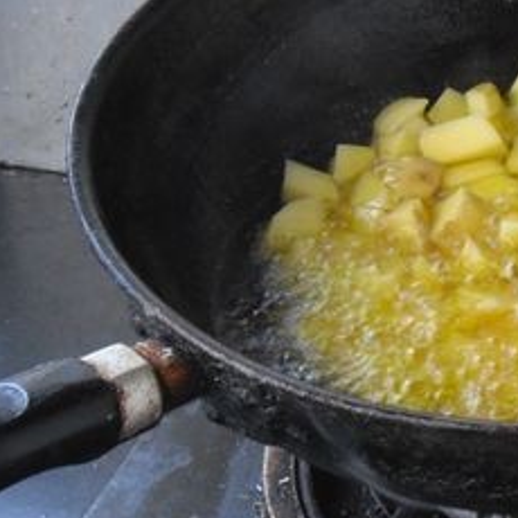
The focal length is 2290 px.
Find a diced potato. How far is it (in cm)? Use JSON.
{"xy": [462, 140], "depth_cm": 82.2}
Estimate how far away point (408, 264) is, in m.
0.79
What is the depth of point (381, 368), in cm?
74.1
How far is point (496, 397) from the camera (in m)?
0.72
